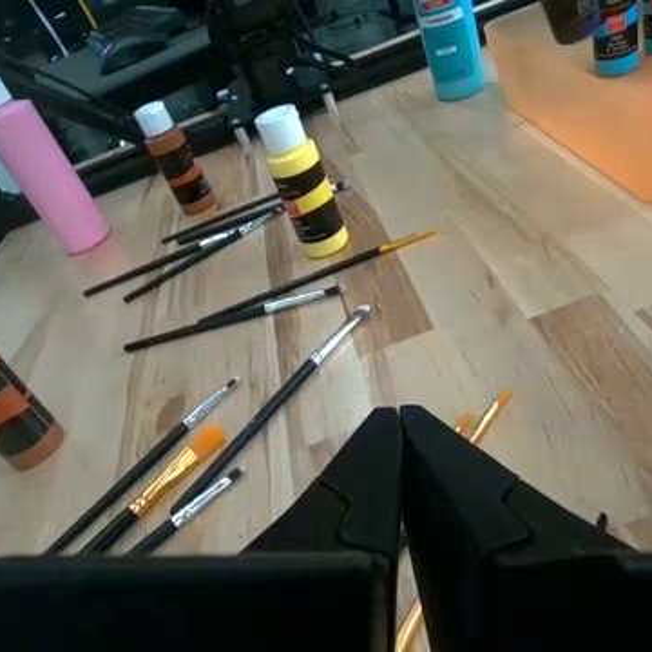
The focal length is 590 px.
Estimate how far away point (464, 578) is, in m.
0.066
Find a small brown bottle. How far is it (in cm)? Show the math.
Position in the image: (180, 169)
Edge pixels: (147, 104), (200, 211)
Span in the image = √((200 − 147)² + (211 − 104)²) = 119 px
Actual span ≈ 10.1 cm
Depth = focal length × actual span / span in the image = 590 × 10.1 / 119 = 50.1 cm
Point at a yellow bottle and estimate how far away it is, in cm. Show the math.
Position in the image: (292, 153)
Edge pixels: (273, 109), (331, 254)
Span in the image = √((331 − 273)² + (254 − 109)²) = 156 px
Actual span ≈ 10.1 cm
Depth = focal length × actual span / span in the image = 590 × 10.1 / 156 = 38.2 cm
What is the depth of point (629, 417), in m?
0.236
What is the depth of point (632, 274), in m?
0.300
